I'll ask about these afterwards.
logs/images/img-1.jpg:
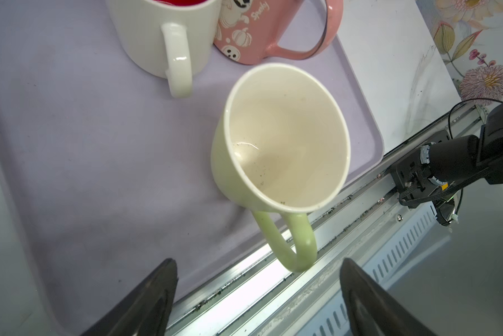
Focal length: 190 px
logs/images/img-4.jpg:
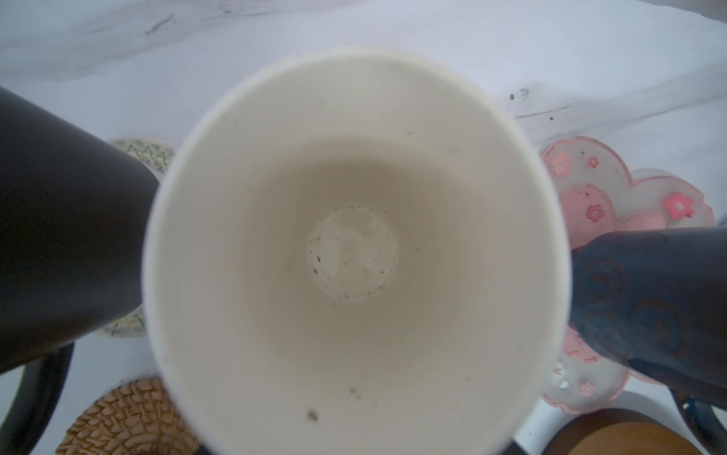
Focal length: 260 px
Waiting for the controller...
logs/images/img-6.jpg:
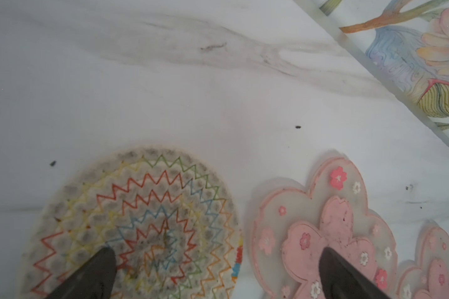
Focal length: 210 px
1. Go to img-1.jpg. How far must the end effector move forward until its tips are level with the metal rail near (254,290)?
The metal rail near (254,290): 5.1cm.
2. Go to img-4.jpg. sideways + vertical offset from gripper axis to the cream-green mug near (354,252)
0.1cm to the left and 0.9cm up should do it.
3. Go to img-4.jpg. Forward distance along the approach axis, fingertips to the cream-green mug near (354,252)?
Approximately 5.9cm.
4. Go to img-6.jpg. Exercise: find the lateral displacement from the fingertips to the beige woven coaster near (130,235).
Around 4.1cm to the left.
